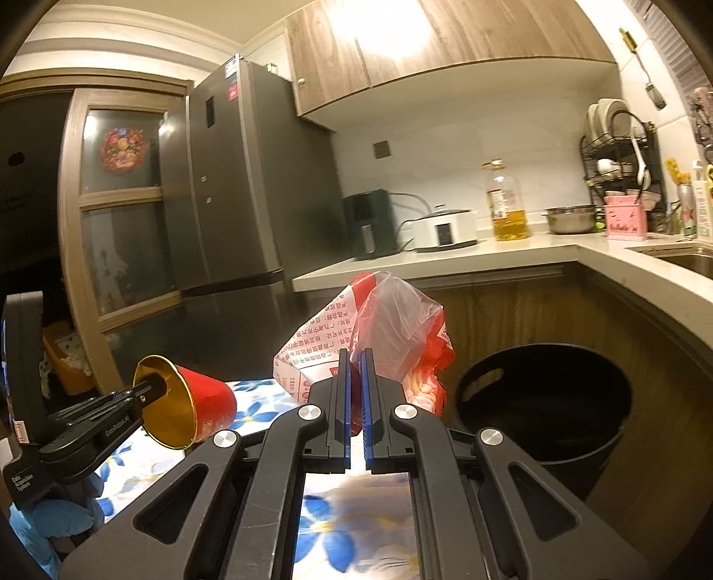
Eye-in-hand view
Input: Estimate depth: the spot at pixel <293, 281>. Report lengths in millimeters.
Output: 1013 millimeters
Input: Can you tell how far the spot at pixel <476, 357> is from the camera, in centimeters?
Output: 81.4 centimeters
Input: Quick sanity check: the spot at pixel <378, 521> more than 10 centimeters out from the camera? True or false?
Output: true
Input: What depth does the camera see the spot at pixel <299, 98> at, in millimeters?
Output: 1038 millimeters
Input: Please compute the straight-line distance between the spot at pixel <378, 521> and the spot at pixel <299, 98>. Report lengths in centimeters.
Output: 143.0 centimeters
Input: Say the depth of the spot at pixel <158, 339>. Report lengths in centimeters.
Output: 115.8 centimeters
